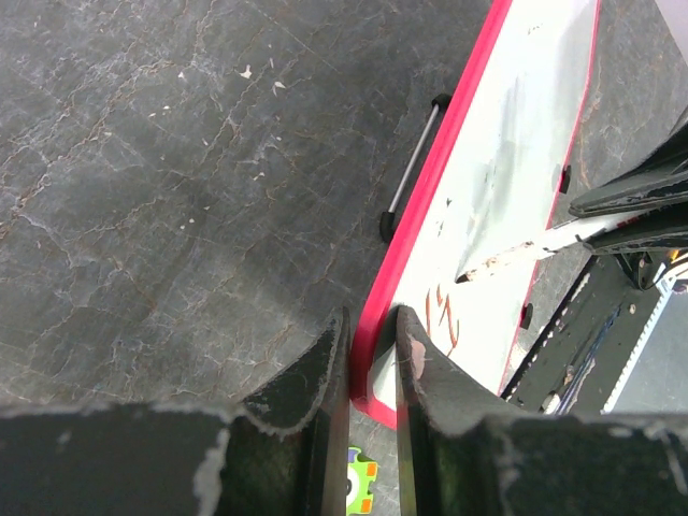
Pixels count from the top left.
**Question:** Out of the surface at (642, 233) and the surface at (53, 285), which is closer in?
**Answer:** the surface at (642, 233)

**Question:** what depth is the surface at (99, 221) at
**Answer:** approx. 29.4 centimeters

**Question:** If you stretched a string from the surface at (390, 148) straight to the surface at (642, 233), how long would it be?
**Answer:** approx. 25.8 centimeters

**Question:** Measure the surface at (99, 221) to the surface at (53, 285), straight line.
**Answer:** approx. 4.5 centimeters

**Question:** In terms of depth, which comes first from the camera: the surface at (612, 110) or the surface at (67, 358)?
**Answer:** the surface at (67, 358)

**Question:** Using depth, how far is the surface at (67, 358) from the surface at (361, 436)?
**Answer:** approx. 20.4 centimeters

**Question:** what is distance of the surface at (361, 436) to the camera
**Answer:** approx. 35.3 centimeters

